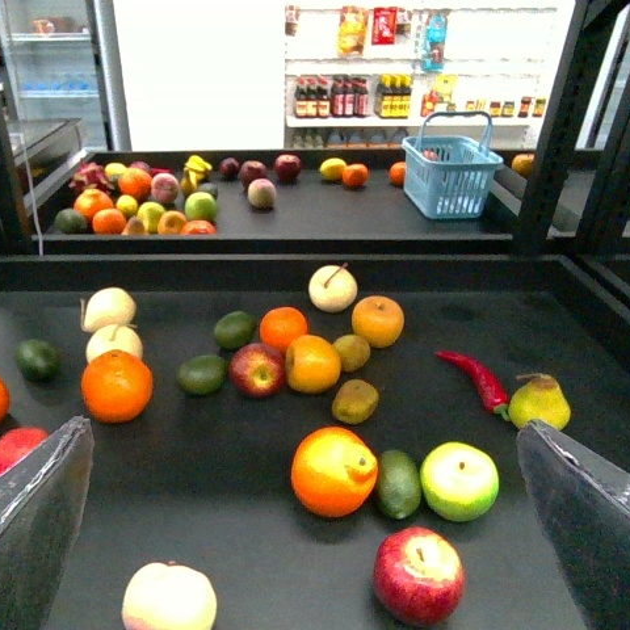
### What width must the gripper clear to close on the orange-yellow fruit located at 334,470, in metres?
0.093 metres

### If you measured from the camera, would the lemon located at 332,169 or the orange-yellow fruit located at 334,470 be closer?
The orange-yellow fruit

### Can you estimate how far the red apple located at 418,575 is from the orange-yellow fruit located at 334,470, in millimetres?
129 millimetres

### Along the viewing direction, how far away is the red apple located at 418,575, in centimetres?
46.5 centimetres

